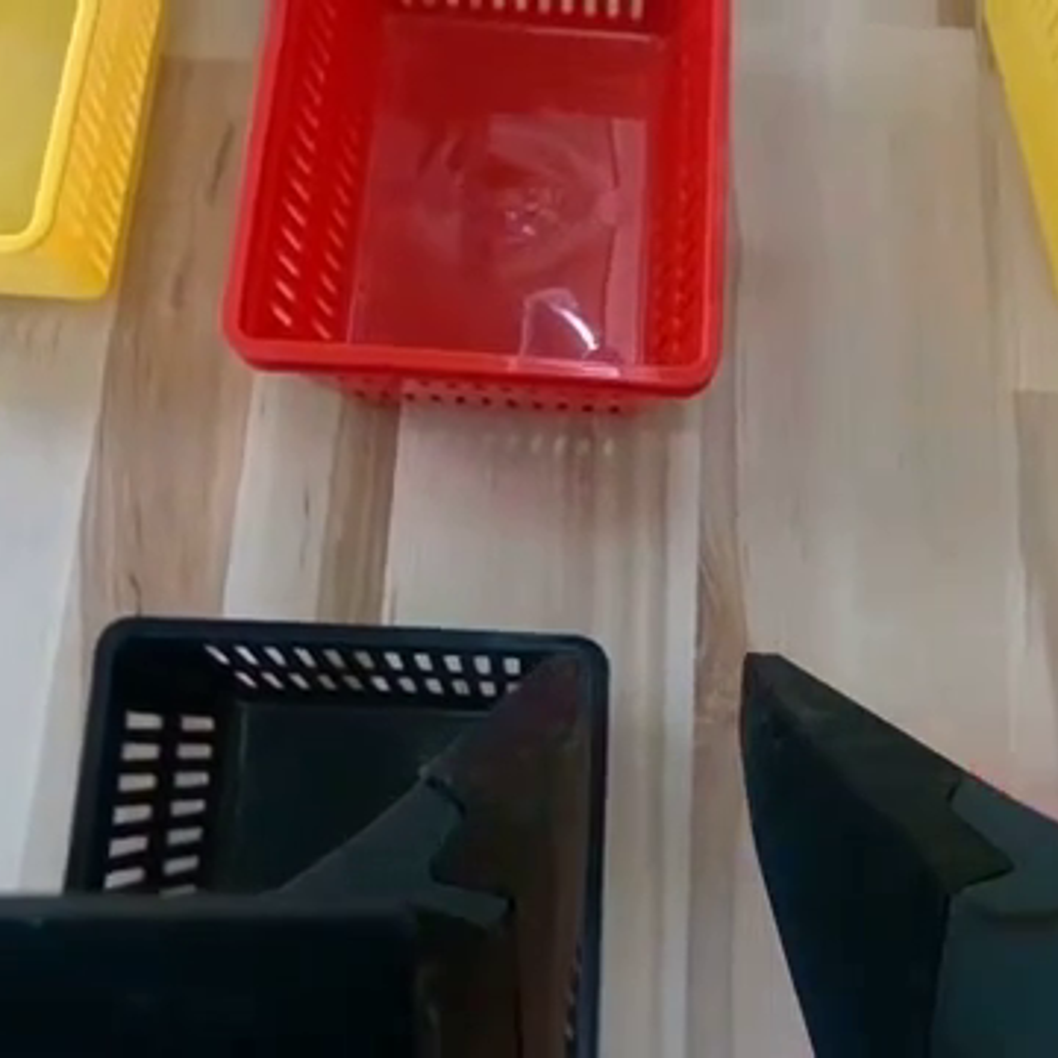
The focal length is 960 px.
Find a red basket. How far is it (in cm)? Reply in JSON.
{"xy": [480, 230], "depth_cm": 29.3}
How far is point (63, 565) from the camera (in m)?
0.27
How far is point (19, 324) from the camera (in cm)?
28.4
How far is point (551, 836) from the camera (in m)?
0.07
